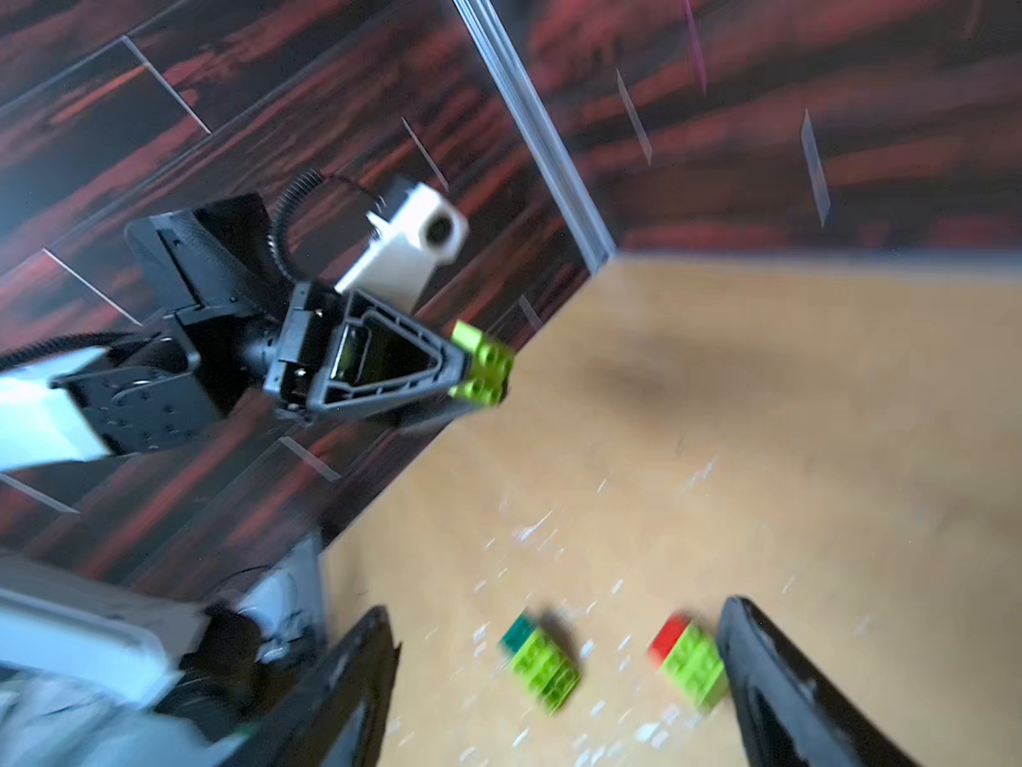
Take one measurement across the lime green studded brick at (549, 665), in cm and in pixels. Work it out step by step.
Physical size: about 3.7 cm
Edge pixels: (527, 686), (563, 654)
Size in pixels = sqrt((563 - 527)^2 + (686 - 654)^2) = 48 px
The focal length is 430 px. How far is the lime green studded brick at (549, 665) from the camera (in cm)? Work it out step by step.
Depth = focal length * physical size / size in pixels = 430 * 3.7 / 48 = 33.1 cm
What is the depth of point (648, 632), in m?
0.345
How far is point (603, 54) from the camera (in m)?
0.587
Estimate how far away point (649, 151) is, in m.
0.635
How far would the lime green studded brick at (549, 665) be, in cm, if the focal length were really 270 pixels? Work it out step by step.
Depth = focal length * physical size / size in pixels = 270 * 3.7 / 48 = 20.8 cm
